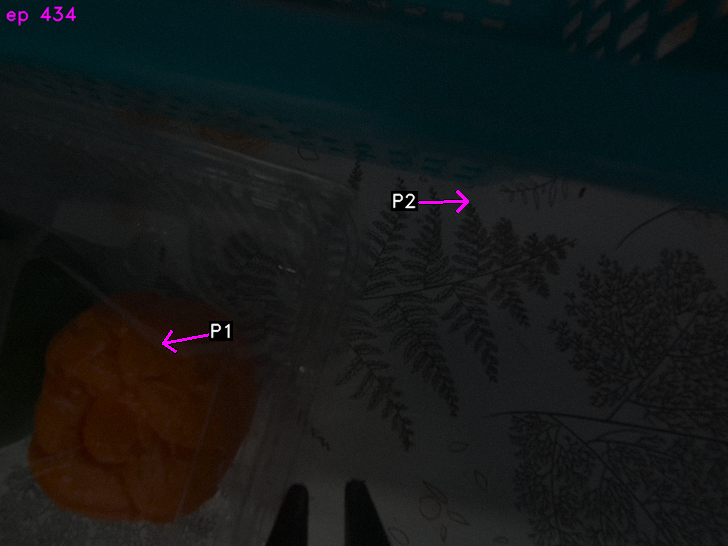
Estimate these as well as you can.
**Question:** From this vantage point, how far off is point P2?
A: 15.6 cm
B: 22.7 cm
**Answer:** A

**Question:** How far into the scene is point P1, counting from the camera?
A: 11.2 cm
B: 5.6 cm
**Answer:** A

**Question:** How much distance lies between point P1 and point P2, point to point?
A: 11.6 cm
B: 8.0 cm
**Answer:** A

